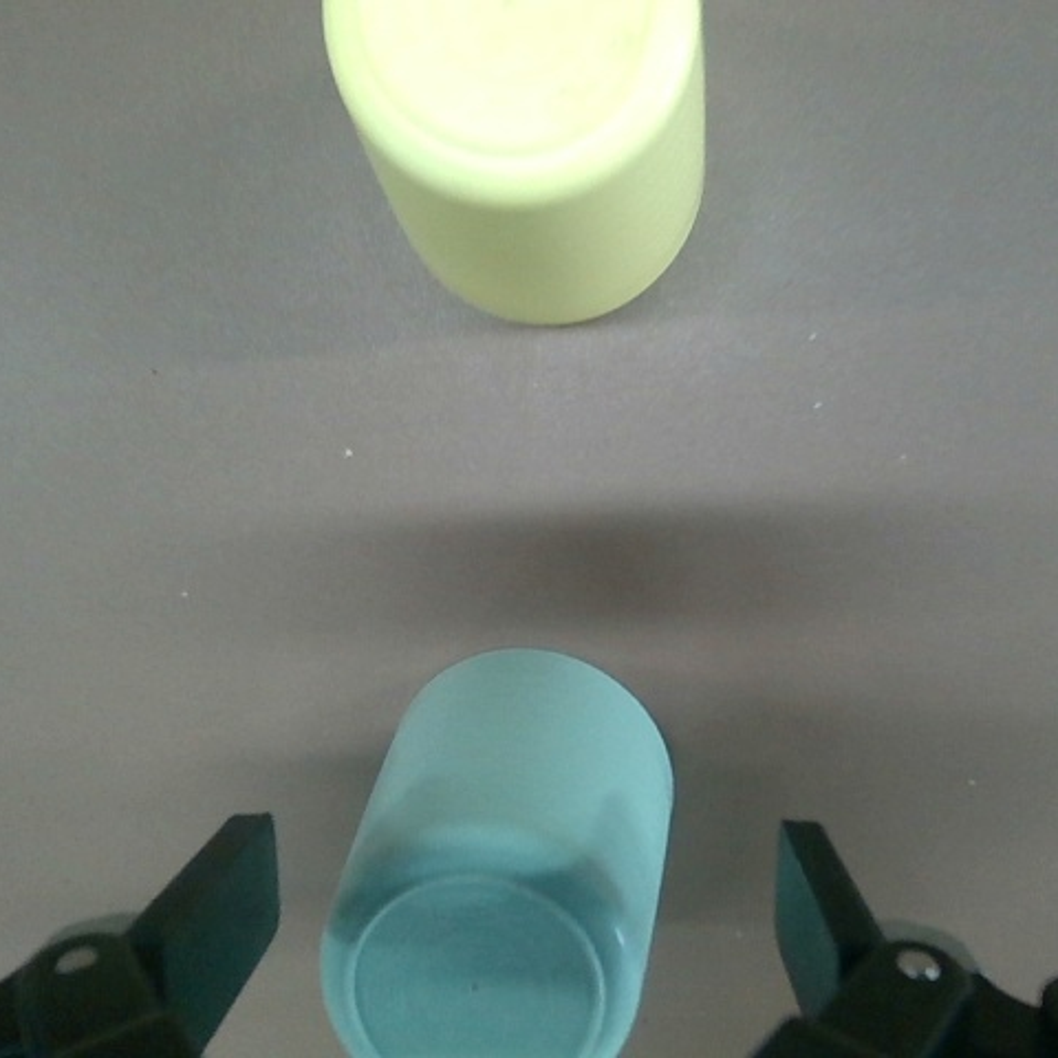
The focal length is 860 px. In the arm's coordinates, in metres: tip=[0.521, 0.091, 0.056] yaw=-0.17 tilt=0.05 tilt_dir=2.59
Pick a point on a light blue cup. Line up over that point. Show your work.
Light blue cup: pixel (490, 926)
Going straight down, the gripper lands at: (535, 842)
Gap right in the picture ≈ -0.005 m
Gap up in the picture ≈ -0.003 m
Picture right, in the arm's axes = (cos(yaw), sin(yaw)) = (cos(-0.17), sin(-0.17)) = (0.986, -0.169)
Picture up, in the arm's axes = (-sin(yaw), cos(yaw)) = (0.169, 0.986)
Move = gap right × picture right + gap up × picture up = -0.005 × (0.986, -0.169) + (-0.003) × (0.169, 0.986) = (-0.005, -0.002) m
Target = tip + move = (0.521, 0.091) + (-0.005, -0.002) = (0.516, 0.089) m
Length of the move = √((-0.005)² + (-0.002)²) = 0.005 m
Lined up before the move (within 0.02 m)? 0.005 < 0.02, so yes
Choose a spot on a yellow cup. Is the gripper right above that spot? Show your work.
Yellow cup: pixel (530, 131)
Going straight down, the gripper lands at: (535, 842)
Gap right in the picture ≈ 0.005 m
Gap up in the picture ≈ 0.122 m
Picture right, in the arm's axes = (cos(yaw), sin(yaw)) = (cos(-0.17), sin(-0.17)) = (0.986, -0.169)
Picture up, in the arm's axes = (-sin(yaw), cos(yaw)) = (0.169, 0.986)
Move = gap right × picture right + gap up × picture up = 0.005 × (0.986, -0.169) + 0.122 × (0.169, 0.986) = (0.026, 0.119) m
Target = tip + move = (0.521, 0.091) + (0.026, 0.119) = (0.547, 0.210) m
Length of the move = √(0.026² + 0.119²) = 0.122 m
Lined up (within 0.02 m)? 0.122 ≥ 0.02, so no
